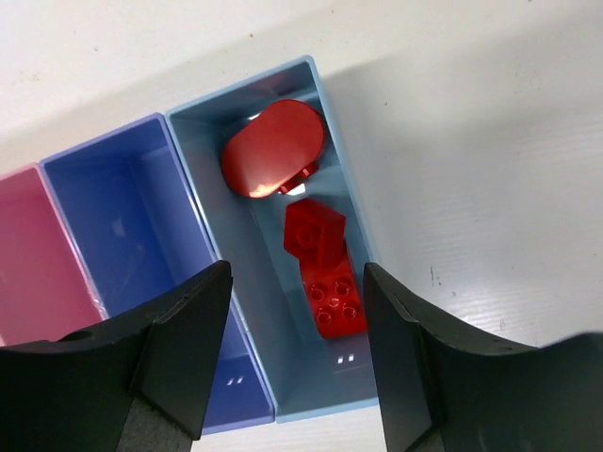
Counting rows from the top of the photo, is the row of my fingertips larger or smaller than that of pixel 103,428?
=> The row number is smaller for the fingertips.
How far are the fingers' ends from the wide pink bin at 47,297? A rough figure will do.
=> Around 0.20 m, I'd say.
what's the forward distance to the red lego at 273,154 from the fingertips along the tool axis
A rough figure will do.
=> The red lego at 273,154 is 0.08 m ahead.
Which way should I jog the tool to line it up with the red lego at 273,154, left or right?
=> It's left for the red lego at 273,154.
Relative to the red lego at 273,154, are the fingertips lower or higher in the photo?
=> The fingertips are lower in the photo.
